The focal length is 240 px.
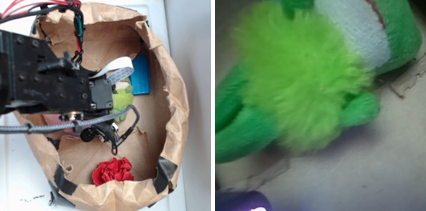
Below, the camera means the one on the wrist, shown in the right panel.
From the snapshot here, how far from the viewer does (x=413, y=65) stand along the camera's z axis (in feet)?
0.301

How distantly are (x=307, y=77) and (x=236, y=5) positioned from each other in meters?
0.060

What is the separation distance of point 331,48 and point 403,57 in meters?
0.024

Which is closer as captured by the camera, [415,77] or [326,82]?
[326,82]

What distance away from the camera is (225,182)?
3.98 inches

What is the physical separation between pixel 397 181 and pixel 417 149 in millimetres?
15

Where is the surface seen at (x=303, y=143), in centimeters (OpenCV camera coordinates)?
(-0.5, 1.2, 7.3)

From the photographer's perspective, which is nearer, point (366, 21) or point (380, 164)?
point (366, 21)

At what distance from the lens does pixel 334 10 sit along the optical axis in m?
0.068

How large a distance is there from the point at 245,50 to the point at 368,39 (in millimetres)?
34

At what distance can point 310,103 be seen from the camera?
68mm

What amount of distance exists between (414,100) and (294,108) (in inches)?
1.98

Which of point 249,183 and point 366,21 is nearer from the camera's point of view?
point 366,21

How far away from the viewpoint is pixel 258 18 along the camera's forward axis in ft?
0.231

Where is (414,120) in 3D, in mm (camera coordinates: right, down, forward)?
(37, 6, 90)

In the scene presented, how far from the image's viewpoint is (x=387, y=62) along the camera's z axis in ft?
0.233

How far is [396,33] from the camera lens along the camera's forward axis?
68 millimetres

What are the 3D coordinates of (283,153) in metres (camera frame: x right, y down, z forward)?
(-0.015, 0.020, 0.099)

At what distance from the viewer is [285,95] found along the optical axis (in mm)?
67

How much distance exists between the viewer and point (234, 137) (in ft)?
0.234

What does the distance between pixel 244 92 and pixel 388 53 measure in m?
0.043
